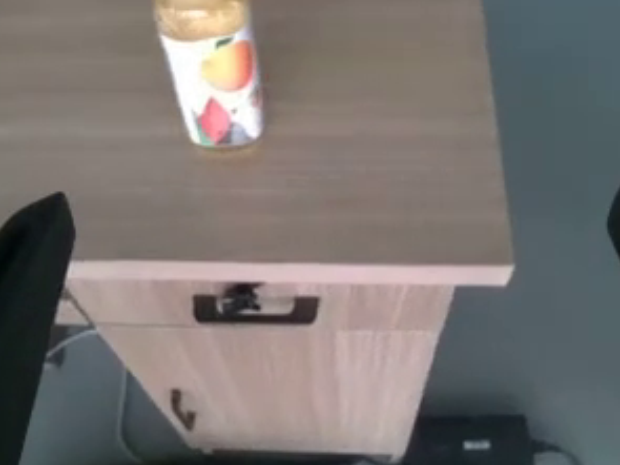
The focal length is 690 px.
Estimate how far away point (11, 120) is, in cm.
59.4
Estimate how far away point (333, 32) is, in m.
0.625
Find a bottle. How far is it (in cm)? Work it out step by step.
Location: (204, 22)
Opposite edges: (160, 39), (250, 25)
Apparent size = √((250 - 160)² + (39 - 25)²) = 91 px
Real size ≈ 6.0 cm
Distance from the camera = focal length × real size / apparent size = 690 × 6.0 / 91 = 45.5 cm
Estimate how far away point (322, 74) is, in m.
0.601
